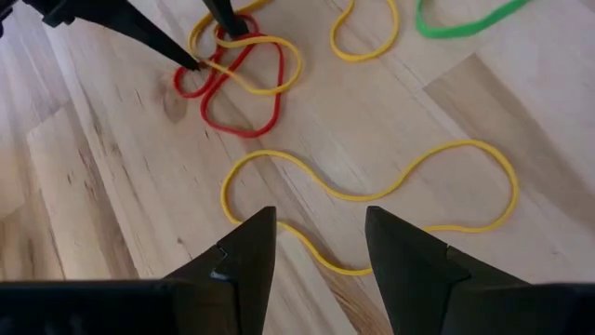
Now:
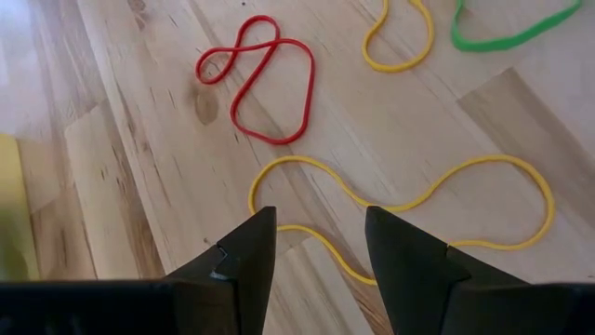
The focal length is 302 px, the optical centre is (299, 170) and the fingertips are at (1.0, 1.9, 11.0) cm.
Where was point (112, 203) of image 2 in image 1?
[81, 208]
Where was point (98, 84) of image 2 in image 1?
[60, 85]
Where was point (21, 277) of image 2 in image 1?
out of view
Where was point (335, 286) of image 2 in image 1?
[310, 278]
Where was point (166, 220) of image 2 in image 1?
[138, 222]
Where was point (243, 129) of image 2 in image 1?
[214, 126]
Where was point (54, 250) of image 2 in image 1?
[20, 259]
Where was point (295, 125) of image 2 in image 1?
[265, 119]
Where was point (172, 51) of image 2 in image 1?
[137, 47]
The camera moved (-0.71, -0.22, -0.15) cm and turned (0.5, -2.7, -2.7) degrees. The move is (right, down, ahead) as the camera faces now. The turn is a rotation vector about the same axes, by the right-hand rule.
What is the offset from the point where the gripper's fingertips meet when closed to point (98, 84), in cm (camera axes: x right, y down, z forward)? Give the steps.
In image 1: (60, 85)
Lens distortion: small, but the parallax is too slight for a reliable depth
Depth ≈ 22.7 cm
Right of the camera ≈ -15.4 cm
Down from the camera ≈ -6.5 cm
Offset = (right, down, depth) - fingertips = (-15.4, -6.5, 22.7) - (1.0, 1.9, 11.0) = (-16.4, -8.4, 11.7) cm
Is that point where the fingertips would close? no
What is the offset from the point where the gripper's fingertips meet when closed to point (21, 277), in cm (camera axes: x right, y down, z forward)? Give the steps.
In image 1: out of view, so can't triangulate
Depth ≈ 18.3 cm
Right of the camera ≈ -17.1 cm
Down from the camera ≈ 6.6 cm
Offset = (right, down, depth) - fingertips = (-17.1, 6.6, 18.3) - (1.0, 1.9, 11.0) = (-18.1, 4.7, 7.3) cm
Is that point where the fingertips would close? no
